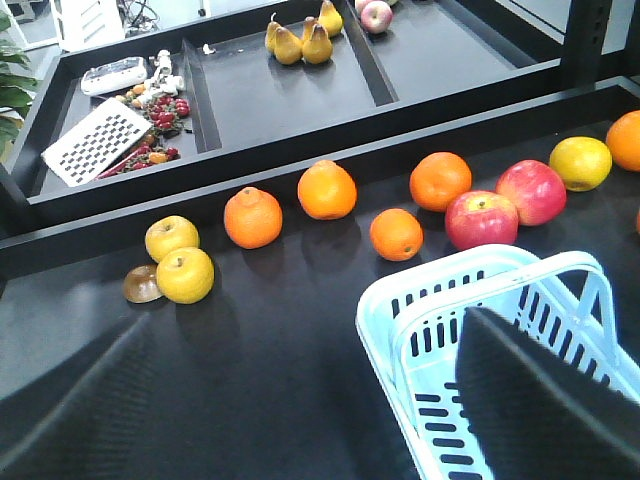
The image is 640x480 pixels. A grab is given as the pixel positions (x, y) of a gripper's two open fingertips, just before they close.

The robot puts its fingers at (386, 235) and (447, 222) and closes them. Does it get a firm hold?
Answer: No

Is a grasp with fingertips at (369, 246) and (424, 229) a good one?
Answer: Yes

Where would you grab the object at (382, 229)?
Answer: [[365, 239], [429, 235]]

